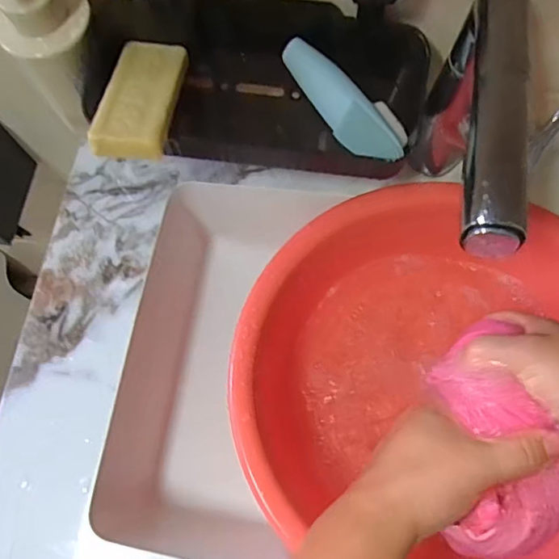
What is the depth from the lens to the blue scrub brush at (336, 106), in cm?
42.4
